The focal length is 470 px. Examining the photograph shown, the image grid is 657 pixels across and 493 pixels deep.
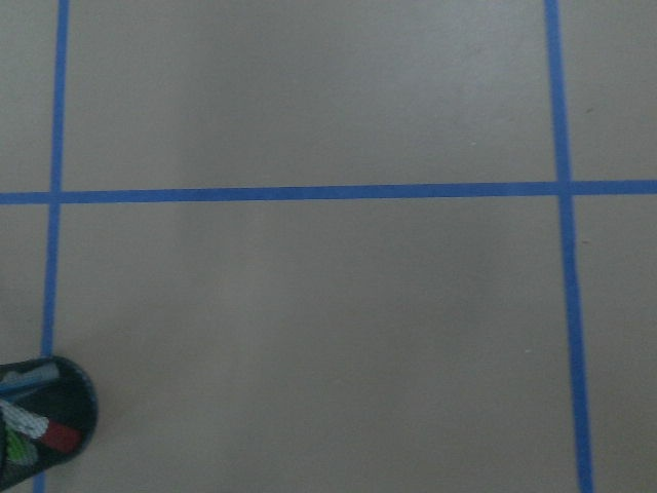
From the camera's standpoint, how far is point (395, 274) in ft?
1.13

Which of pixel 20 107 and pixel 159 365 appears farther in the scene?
pixel 20 107

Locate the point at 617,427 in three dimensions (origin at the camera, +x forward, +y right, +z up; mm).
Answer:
(315, 193, -122)

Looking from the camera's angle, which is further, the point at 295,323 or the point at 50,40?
the point at 50,40

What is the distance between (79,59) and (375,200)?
27.7 cm

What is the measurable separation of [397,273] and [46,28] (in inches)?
14.29

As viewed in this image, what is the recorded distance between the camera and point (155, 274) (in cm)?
36.7

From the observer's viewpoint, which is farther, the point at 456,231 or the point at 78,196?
the point at 78,196

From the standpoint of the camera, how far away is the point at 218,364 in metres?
0.35

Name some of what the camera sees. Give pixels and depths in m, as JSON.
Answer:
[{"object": "cup", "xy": [72, 406], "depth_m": 0.341}]

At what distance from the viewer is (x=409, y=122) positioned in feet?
1.17

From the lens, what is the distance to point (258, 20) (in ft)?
1.24

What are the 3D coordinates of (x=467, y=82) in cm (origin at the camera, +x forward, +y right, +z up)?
(35.3, 10.3, 12.1)

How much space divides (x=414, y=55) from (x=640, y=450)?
0.32m

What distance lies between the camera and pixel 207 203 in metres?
0.37

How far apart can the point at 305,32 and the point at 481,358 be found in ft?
0.92

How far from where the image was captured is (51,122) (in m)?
0.39

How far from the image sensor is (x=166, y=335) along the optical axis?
36.1 centimetres
